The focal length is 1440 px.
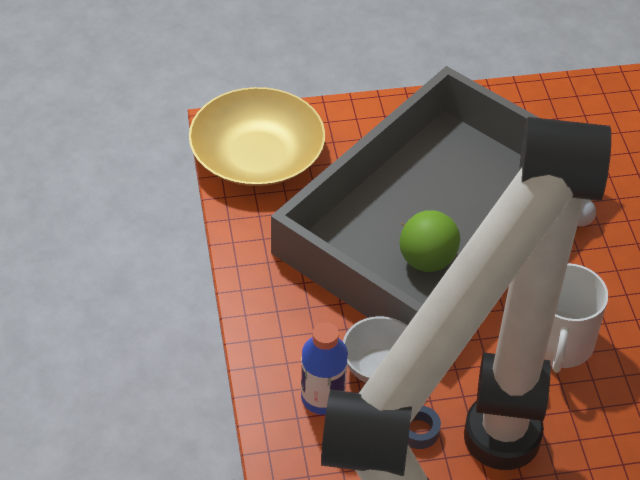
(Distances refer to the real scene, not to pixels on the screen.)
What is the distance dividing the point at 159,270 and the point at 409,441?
1234 mm

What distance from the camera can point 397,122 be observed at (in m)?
1.986

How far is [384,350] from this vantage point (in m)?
1.807

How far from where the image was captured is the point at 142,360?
2712 mm

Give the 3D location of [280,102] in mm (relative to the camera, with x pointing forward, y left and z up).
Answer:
(2063, 57, 197)

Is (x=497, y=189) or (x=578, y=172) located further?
(x=497, y=189)

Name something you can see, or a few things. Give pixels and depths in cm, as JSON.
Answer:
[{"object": "bowl", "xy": [257, 136], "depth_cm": 204.9}, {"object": "mug", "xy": [576, 304], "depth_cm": 183.4}]

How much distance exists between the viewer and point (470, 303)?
4.272 ft

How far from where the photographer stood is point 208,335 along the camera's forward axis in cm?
275.4

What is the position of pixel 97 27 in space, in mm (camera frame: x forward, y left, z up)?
(3326, 515, 492)

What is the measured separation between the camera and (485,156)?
2.034 m

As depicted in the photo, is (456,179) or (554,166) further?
(456,179)

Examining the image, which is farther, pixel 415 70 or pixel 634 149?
pixel 415 70

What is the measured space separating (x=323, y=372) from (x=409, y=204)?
0.374 m

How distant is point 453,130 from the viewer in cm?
206.7

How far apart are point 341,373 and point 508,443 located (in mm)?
212

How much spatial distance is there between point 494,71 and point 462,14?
0.204 meters

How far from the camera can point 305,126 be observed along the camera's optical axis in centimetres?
204.2
